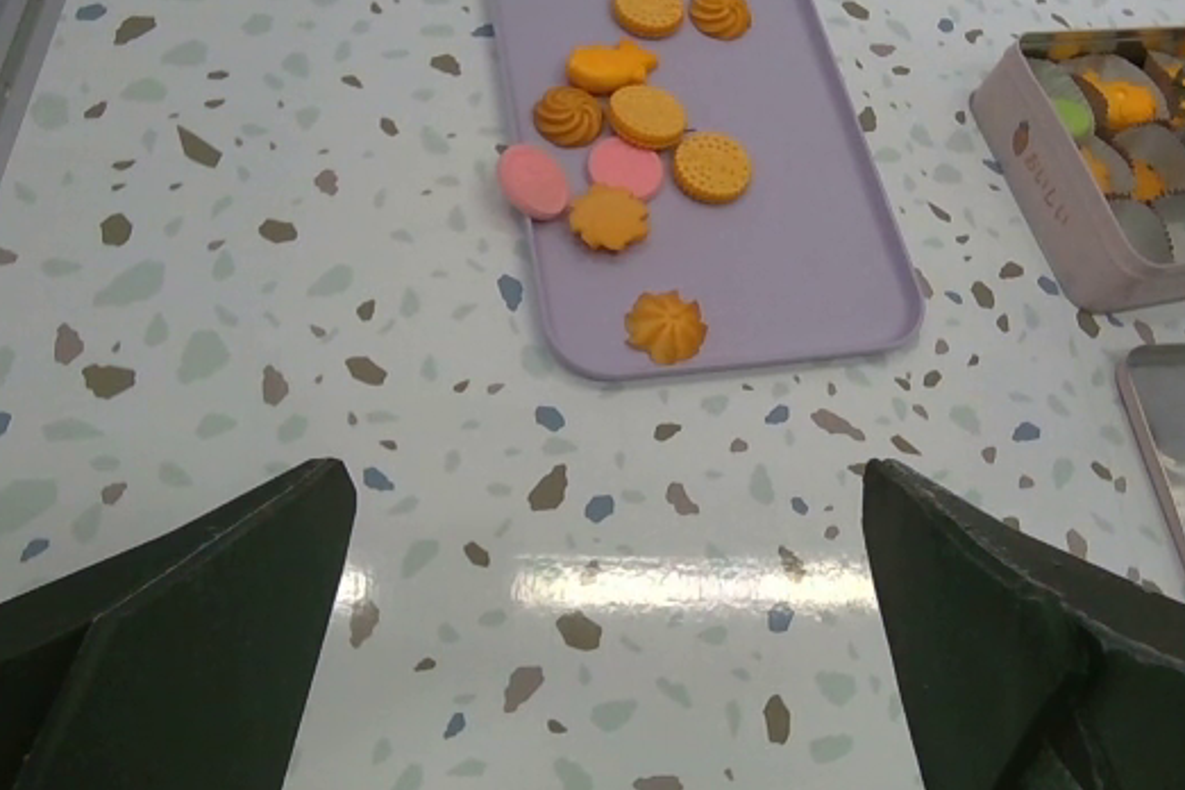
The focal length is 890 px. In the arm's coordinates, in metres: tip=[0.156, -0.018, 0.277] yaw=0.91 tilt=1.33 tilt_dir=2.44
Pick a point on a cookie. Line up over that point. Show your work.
Cookie: pixel (645, 116)
Where the gripper would land: (505, 673)
Error right in the picture ≈ 0.056 m
Error up in the picture ≈ 0.302 m
Picture right, in the arm's axes = (cos(yaw), sin(yaw)) = (cos(0.91), sin(0.91)) = (0.614, 0.790)
Picture up, in the arm's axes = (-sin(yaw), cos(yaw)) = (-0.790, 0.614)
Move = error right · picture right + error up · picture up = 0.056 · (0.614, 0.790) + 0.302 · (-0.790, 0.614) = (-0.204, 0.230) m
Target = tip + move = (0.156, -0.018) + (-0.204, 0.230) = (-0.048, 0.212) m
Length of the move = √((-0.204)² + 0.230²) = 0.307 m
Already lined up (within 0.02 m)? 0.307 ≥ 0.02, so no
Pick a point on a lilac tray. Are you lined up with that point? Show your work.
Lilac tray: pixel (797, 271)
Where the gripper would land: (505, 673)
Error right in the picture ≈ 0.150 m
Error up in the picture ≈ 0.221 m
Picture right, in the arm's axes = (cos(yaw), sin(yaw)) = (cos(0.91), sin(0.91)) = (0.614, 0.790)
Picture up, in the arm's axes = (-sin(yaw), cos(yaw)) = (-0.790, 0.614)
Move = error right · picture right + error up · picture up = 0.150 · (0.614, 0.790) + 0.221 · (-0.790, 0.614) = (-0.082, 0.254) m
Target = tip + move = (0.156, -0.018) + (-0.082, 0.254) = (0.074, 0.236) m
Length of the move = √((-0.082)² + 0.254²) = 0.267 m
Lined up (within 0.02 m)? 0.267 ≥ 0.02, so no
